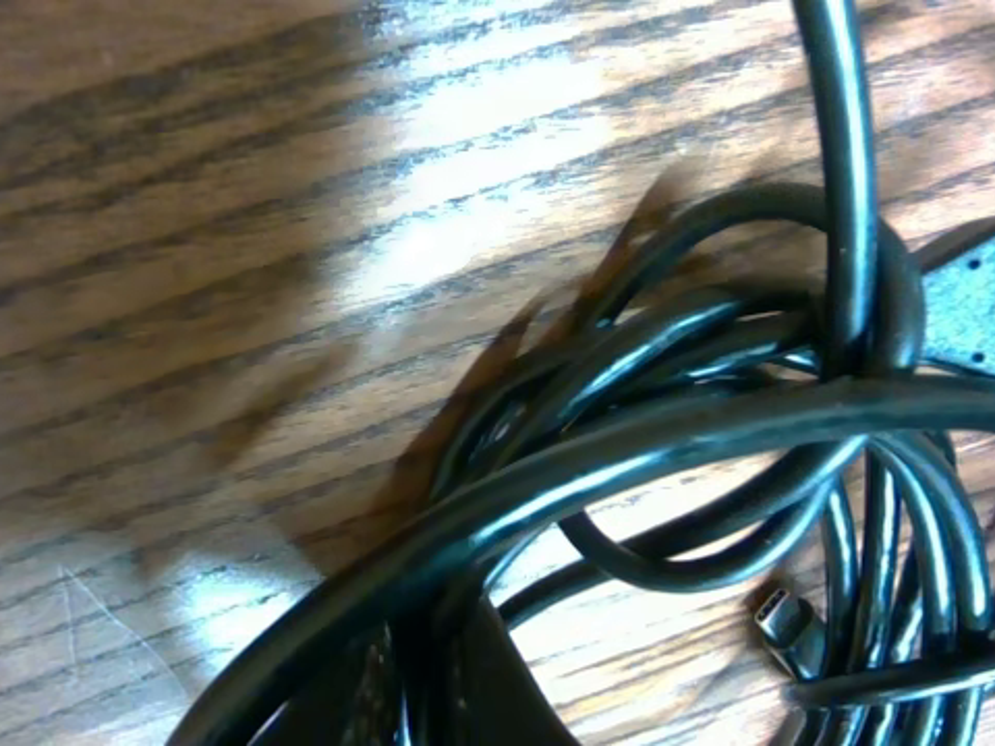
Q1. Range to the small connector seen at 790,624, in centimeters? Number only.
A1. 12.7

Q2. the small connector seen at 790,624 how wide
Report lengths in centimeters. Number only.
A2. 1.1

